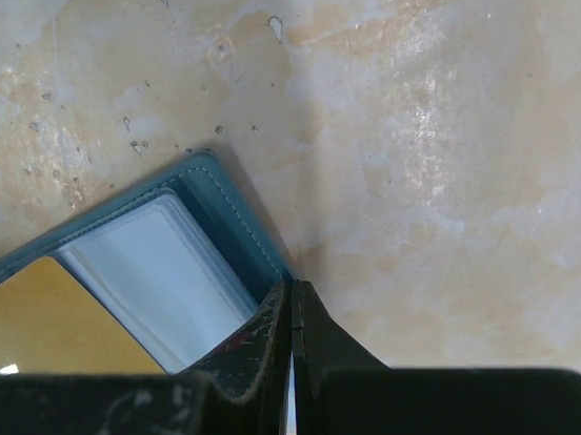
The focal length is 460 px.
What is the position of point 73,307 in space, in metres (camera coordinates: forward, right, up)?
(0.147, -0.070, -0.029)

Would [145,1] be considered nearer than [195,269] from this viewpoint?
Yes

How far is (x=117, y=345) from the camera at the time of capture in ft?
0.510

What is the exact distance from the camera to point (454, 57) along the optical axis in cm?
12.1

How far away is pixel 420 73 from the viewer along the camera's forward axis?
123 millimetres

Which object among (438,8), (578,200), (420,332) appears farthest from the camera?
(420,332)

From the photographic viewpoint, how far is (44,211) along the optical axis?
0.144m

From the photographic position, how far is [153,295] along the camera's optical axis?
15.1cm

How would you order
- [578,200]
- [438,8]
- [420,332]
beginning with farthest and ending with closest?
1. [420,332]
2. [578,200]
3. [438,8]

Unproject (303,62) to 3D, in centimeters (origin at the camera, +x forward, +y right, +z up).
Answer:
(12.3, 0.4, 4.2)

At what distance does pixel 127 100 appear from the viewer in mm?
128

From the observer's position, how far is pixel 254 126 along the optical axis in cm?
13.1

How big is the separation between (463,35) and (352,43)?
29 mm

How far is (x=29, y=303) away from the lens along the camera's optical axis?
140 mm

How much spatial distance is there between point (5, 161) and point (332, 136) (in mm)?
97

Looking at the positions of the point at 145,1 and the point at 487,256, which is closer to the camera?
the point at 145,1

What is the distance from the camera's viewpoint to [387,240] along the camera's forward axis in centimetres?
14.5

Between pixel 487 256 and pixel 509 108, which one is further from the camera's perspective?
pixel 487 256

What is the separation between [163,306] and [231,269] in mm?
27

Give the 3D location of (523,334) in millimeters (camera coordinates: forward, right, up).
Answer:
(160, 84, -42)

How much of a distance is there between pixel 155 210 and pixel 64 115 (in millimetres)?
36

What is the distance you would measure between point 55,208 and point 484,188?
0.434 ft
